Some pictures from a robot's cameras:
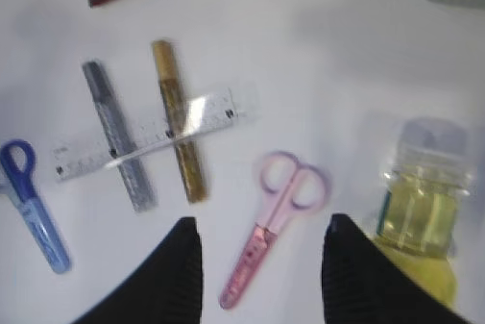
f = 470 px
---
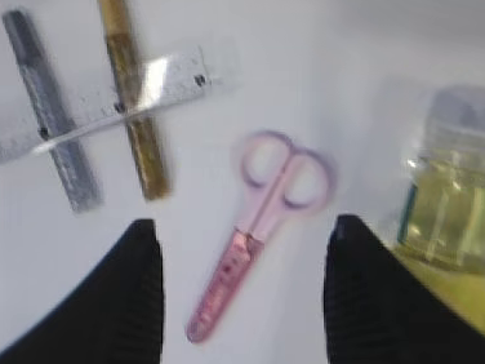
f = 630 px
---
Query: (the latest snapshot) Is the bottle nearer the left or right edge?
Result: right
